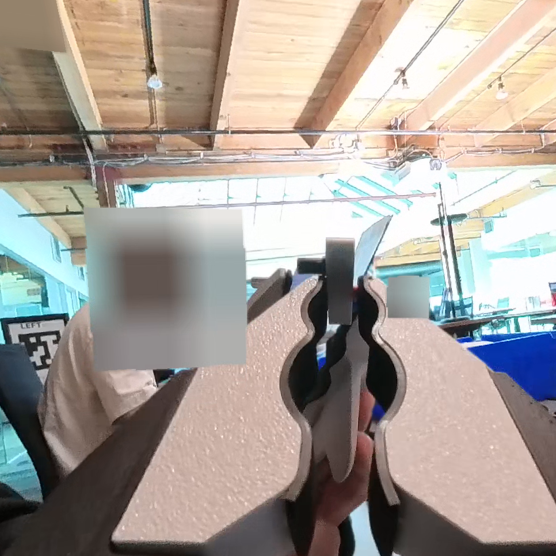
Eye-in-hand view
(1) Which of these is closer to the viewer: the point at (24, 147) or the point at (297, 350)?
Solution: point at (297, 350)
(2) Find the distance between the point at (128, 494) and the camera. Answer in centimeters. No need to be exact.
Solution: 7
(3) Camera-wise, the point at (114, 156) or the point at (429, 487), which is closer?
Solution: point at (429, 487)
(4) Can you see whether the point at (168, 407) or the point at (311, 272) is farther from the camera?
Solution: point at (311, 272)
